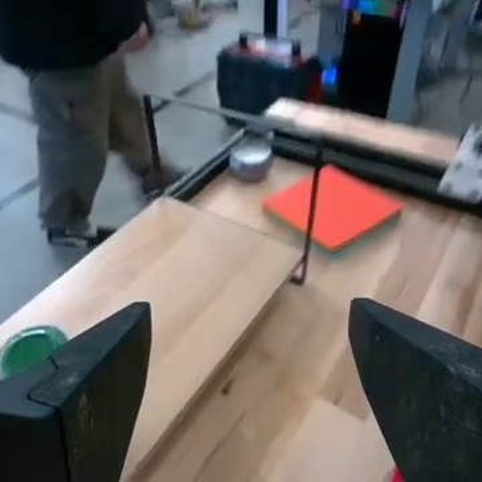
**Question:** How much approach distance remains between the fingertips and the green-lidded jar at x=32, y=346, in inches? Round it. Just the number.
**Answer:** 5

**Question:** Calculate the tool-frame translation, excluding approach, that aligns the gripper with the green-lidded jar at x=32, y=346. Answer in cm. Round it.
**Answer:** left 12, then down 9

